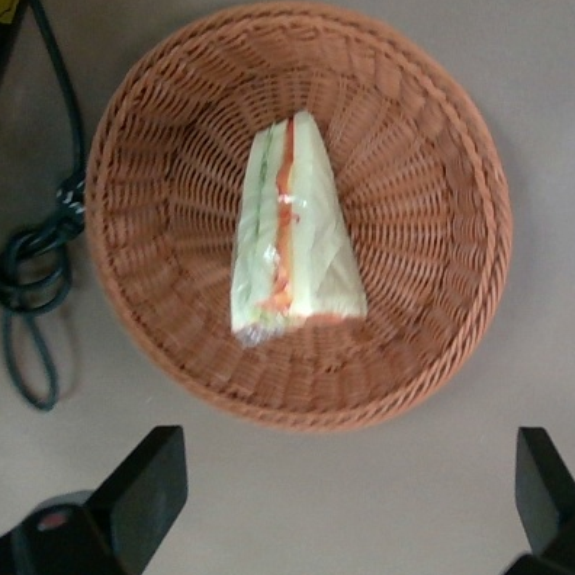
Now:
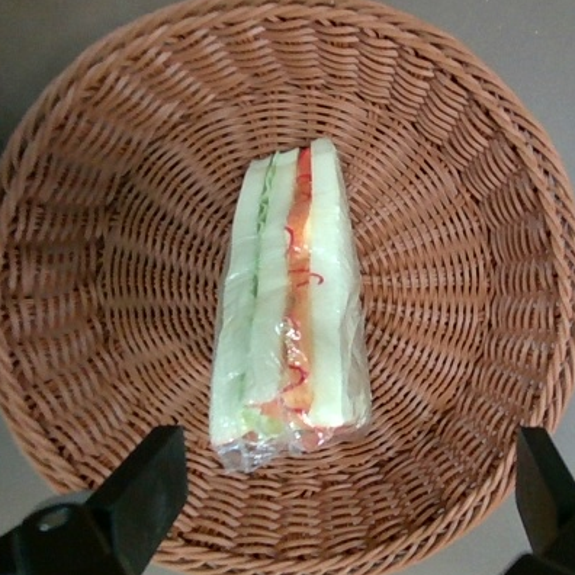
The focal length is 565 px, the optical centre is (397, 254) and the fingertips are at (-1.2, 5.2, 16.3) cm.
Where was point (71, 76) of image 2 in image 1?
[122, 91]
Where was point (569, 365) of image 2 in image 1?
[499, 264]
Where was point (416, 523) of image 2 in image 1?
[402, 383]
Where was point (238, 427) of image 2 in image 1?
[247, 319]
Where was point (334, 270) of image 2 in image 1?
[307, 212]
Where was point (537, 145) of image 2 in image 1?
[458, 101]
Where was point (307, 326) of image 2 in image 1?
[288, 251]
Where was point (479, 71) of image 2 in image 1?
[409, 48]
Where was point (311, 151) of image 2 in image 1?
[294, 122]
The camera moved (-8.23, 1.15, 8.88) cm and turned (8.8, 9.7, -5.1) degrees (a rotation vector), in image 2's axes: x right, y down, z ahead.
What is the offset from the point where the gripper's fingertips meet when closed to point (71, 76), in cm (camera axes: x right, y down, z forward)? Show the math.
Match in image 1: (122, 91)
Lens distortion: small
With the camera's turn undone = (122, 91) rotated by (-8.8, -9.7, 5.1) degrees = (19, 141)
Parallax in y = 141 − 76 = 65 px
Pixels from centre = 141 − 254 = -113 px
Depth = (focal length × move down − pixels from centre × move ahead) ÷ parallax = (565 × 1.15 − (-113) × 8.88) ÷ 65 = (649.75 − (-1003.44)) ÷ 65 = 1653.19 ÷ 65 = 25.4 cm
Right of the camera ≈ -14.8 cm
Down from the camera ≈ -8.1 cm
From the fingertips = (right, down, depth) − fingertips = (-14.8, -8.1, 25.4) − (-1.2, 5.2, 16.3) = (-13.6, -13.3, 9.1) cm
Between the fingers? no
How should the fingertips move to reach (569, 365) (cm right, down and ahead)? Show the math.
Match in image 1: (499, 264)
Lens distortion: small
With the camera's turn undone = (499, 264) rotated by (-8.8, -9.7, 5.1) degrees = (398, 356)
Parallax in x = 398 − 569 = -171 px
Pixels from centre = 398 − 397 = 1 px
Depth = (focal length × move right − pixels from centre × move ahead) ÷ parallax = (565 × (-8.23) − 1 × 8.88) ÷ (-171) = (-4649.95 − 8.88) ÷ (-171) = -4658.83 ÷ (-171) = 27.2 cm
Right of the camera = (x − centre x) × depth ÷ focal length = (569 − 397) × 27.2 ÷ 565 = 8.3 cm
Down from the camera = (y − centre y) × depth ÷ focal length = (365 − 254) × 27.2 ÷ 565 = 5.3 cm
From the fingertips = (right, down, depth) − fingertips = (8.3, 5.3, 27.2) − (-1.2, 5.2, 16.3) = (9.5, 0.1, 10.9) cm
Between the fingers? no
